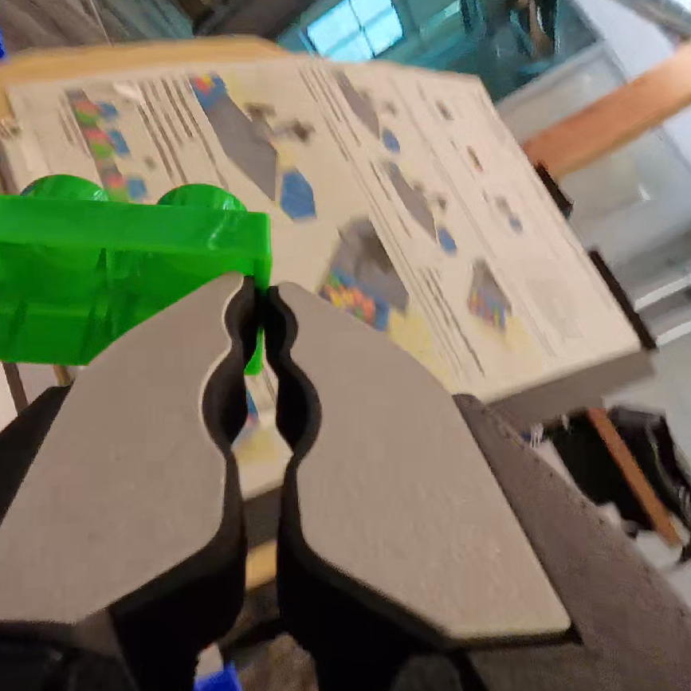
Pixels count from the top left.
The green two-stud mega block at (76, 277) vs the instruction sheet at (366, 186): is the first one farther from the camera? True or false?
False

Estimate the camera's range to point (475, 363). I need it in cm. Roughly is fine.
It's about 41 centimeters away.

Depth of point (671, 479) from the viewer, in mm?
1507 millimeters.

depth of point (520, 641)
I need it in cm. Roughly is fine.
7 centimeters from the camera.

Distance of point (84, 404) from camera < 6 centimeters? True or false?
False

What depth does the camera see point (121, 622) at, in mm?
Roughly 63 millimeters.

